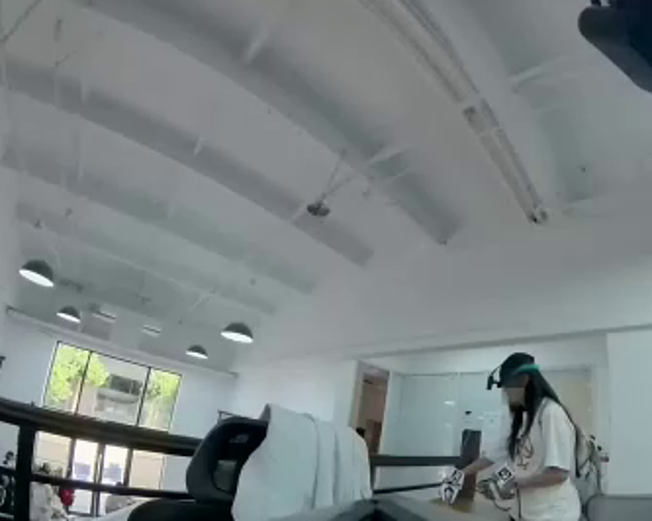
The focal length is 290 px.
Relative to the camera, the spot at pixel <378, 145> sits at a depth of 3.0 m.
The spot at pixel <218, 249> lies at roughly 4.9 m from the camera.
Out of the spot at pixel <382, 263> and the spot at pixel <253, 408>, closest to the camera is the spot at pixel <382, 263>.
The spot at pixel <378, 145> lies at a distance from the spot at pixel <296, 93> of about 0.9 m.
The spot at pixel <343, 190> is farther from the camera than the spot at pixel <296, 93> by 0.9 m.
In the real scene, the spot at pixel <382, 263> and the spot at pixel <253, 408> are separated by 4.6 m, point to point.
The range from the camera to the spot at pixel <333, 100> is 2.7 m.
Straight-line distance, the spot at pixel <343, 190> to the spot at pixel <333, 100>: 1.1 m.
